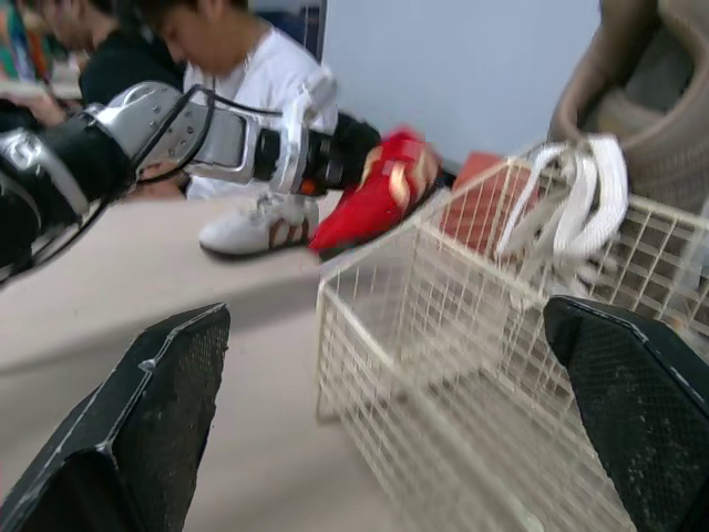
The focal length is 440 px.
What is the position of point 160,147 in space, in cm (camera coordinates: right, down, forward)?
(-14.6, -9.0, 32.4)

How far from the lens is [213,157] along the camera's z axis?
355 millimetres

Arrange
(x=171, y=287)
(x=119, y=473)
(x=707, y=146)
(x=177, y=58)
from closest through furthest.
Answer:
1. (x=119, y=473)
2. (x=707, y=146)
3. (x=171, y=287)
4. (x=177, y=58)

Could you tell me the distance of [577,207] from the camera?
22.1 centimetres

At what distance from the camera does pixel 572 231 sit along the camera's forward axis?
0.717ft

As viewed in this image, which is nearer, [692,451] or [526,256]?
[692,451]

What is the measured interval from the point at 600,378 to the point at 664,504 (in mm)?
22

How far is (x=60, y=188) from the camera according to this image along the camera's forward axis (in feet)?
0.93

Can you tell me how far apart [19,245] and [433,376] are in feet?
0.97

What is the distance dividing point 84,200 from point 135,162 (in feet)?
0.14

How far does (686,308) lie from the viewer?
0.716ft

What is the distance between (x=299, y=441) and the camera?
289 millimetres

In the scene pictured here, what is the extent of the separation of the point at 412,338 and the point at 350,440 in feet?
0.28

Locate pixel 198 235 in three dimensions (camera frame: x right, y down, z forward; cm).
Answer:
(-18.6, -3.8, 51.7)

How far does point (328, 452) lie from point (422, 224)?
0.527ft

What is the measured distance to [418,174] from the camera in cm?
37.2

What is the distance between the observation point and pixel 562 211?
0.24m

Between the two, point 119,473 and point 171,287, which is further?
point 171,287

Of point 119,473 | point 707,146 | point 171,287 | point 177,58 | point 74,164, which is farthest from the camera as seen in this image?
point 177,58

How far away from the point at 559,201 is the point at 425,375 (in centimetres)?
16.3

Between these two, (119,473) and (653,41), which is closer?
(119,473)

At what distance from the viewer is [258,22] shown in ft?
3.03

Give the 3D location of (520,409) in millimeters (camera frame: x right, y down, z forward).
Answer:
(128, 109, 331)
